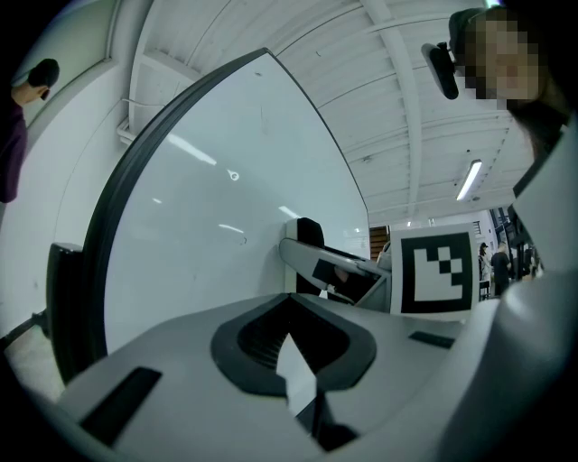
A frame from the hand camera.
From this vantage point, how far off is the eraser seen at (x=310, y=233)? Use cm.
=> 18.6
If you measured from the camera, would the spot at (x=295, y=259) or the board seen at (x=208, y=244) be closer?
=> board seen at (x=208, y=244)
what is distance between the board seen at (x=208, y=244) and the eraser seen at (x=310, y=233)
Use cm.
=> 12.6
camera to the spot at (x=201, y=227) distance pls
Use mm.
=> 108
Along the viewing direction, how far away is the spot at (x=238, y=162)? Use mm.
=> 143
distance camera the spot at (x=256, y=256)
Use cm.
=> 14.9
